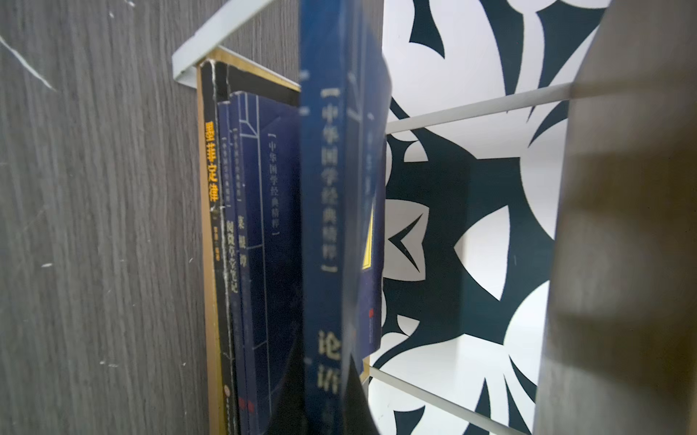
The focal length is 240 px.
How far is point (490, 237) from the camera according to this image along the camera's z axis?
0.33 m

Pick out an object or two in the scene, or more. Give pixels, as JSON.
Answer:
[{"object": "navy paperback", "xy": [324, 210]}]

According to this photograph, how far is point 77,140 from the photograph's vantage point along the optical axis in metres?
0.12

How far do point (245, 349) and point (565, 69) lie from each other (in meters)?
0.41

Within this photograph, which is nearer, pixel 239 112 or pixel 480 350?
pixel 239 112

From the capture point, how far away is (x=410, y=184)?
0.38 m

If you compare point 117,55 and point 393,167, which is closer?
point 117,55

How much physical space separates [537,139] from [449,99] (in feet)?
0.38

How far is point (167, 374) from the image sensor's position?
0.16m

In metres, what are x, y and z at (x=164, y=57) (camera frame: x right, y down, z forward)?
(-0.098, -0.089, 0.143)

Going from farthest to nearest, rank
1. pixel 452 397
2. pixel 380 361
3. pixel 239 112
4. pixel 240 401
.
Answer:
1. pixel 380 361
2. pixel 452 397
3. pixel 240 401
4. pixel 239 112

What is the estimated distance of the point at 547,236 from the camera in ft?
0.96

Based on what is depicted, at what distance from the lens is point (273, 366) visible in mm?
137

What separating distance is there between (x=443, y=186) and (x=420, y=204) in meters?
0.04

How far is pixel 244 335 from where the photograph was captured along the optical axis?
129 mm

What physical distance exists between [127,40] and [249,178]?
10.0 cm

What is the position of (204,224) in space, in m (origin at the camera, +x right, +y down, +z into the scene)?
(-0.073, 0.002, 0.139)

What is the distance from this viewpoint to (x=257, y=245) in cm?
12.3
